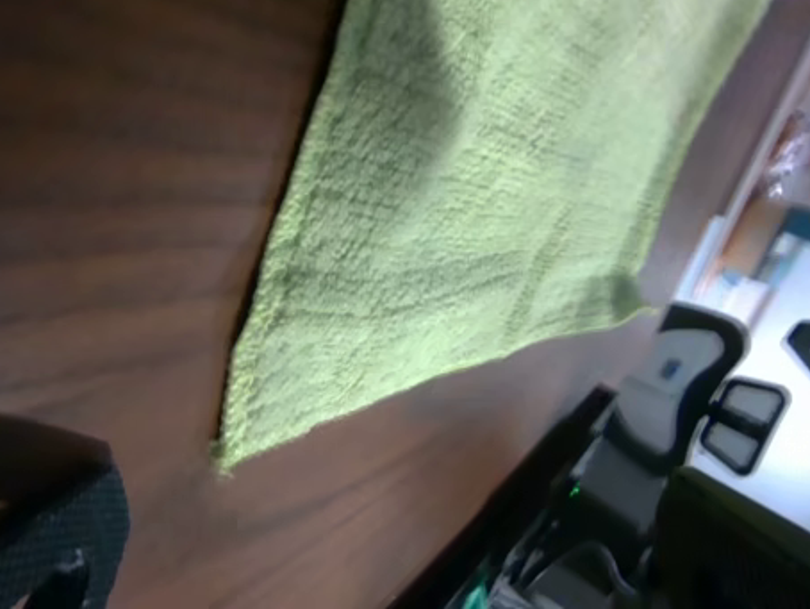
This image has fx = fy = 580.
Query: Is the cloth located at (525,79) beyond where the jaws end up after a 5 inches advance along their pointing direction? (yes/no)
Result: No.
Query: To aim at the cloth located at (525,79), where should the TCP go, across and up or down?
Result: Right: 1 inch; up: 2 inches.
